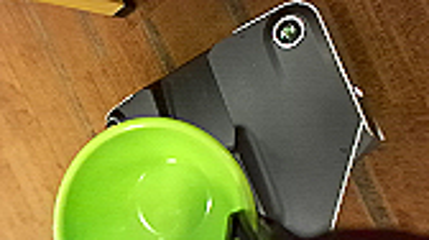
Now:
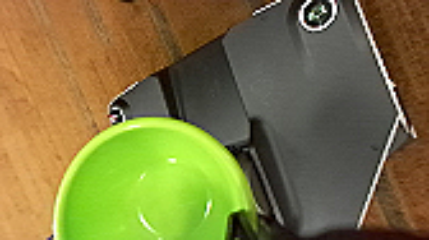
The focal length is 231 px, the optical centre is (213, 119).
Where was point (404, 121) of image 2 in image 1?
[367, 126]
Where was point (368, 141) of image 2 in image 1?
[338, 145]
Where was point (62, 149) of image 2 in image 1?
[62, 157]
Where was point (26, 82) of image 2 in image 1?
[26, 94]
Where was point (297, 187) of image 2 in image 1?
[278, 187]
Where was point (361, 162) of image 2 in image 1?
[332, 163]
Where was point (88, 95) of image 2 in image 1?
[86, 105]
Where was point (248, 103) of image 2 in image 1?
[233, 111]
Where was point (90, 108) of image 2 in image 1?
[89, 118]
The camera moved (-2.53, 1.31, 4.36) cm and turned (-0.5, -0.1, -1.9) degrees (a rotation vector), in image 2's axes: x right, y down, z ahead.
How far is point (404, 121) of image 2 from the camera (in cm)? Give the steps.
Same point in image 1: (367, 126)
Lens distortion: small
Corrected for the turn = (367, 126) rotated by (0.5, 0.1, 1.9) degrees = (367, 129)
Shift in x = 367 − 404 = -37 px
Pixels from centre = 367 − 213 = 154 px
Depth = (focal length × move right − pixels from centre × move ahead) ÷ shift = (231 × (-2.53) − 154 × 4.36) ÷ (-37) = (-584.43 − 671.44) ÷ (-37) = -1255.87 ÷ (-37) = 33.9 cm
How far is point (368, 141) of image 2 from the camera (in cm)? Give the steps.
Same point in image 1: (338, 145)
Lens distortion: small
Corrected for the turn = (338, 145) rotated by (0.5, 0.1, 1.9) degrees = (337, 147)
Shift in x = 337 − 368 = -31 px
Pixels from centre = 337 − 213 = 124 px
Depth = (focal length × move right − pixels from centre × move ahead) ÷ shift = (231 × (-2.53) − 124 × 4.36) ÷ (-31) = (-584.43 − 540.64) ÷ (-31) = -1125.07 ÷ (-31) = 36.3 cm
